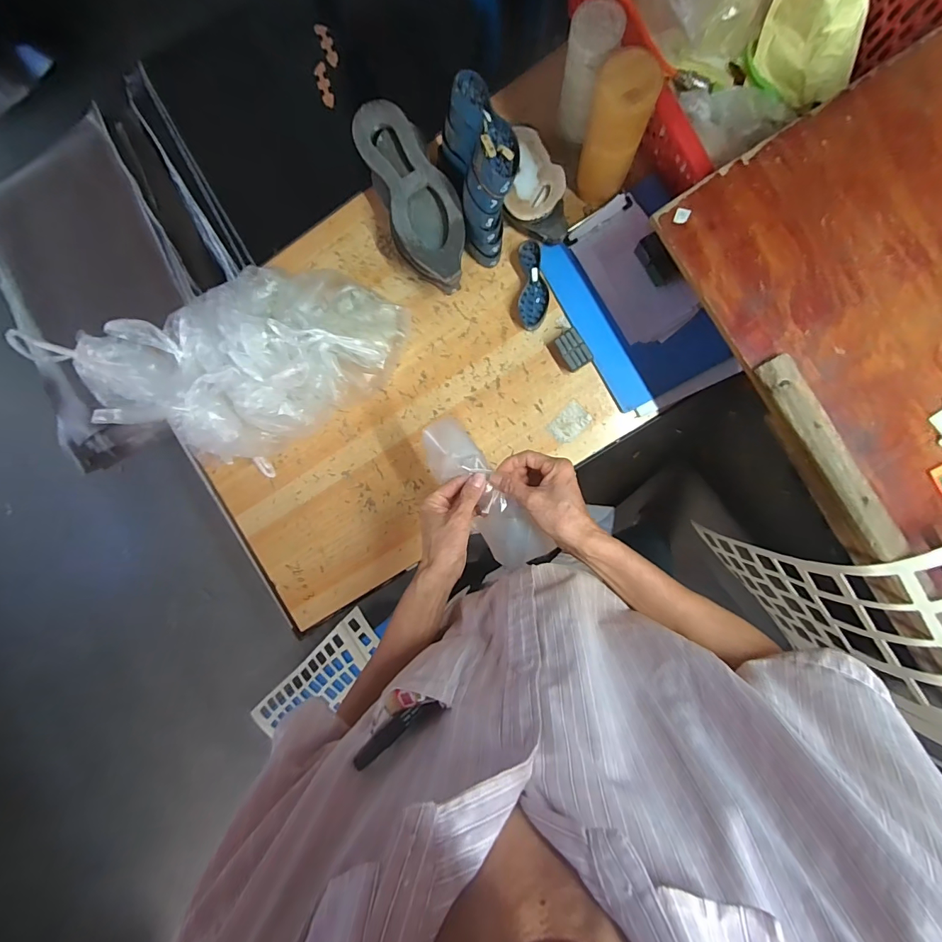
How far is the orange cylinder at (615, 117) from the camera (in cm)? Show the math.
Edges: (649, 51), (588, 208)
Real span ~ 23.7 cm
Span in pixels = sqrt((649 - 588)**2 + (208 - 51)**2) = 168 px
Focal length ~ 430 px
Distance = focal length * real span / span in pixels = 430 * 23.7 / 168 = 60.7 cm
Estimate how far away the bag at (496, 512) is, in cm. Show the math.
Edges: (427, 426), (533, 561)
Real span ~ 21.8 cm
Span in pixels = sqrt((533 - 427)**2 + (561 - 426)**2) = 172 px
Distance = focal length * real span / span in pixels = 430 * 21.8 / 172 = 54.5 cm
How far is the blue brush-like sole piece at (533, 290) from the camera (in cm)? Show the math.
Edges: (533, 241), (532, 331)
Real span ~ 15.1 cm
Span in pixels = sqrt((533 - 532)**2 + (331 - 241)**2) = 90 px
Distance = focal length * real span / span in pixels = 430 * 15.1 / 90 = 72.1 cm
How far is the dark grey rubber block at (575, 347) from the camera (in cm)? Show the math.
Edges: (561, 332), (582, 367)
Real span ~ 6.9 cm
Span in pixels = sqrt((582 - 561)**2 + (367 - 332)**2) = 41 px
Distance = focal length * real span / span in pixels = 430 * 6.9 / 41 = 72.4 cm
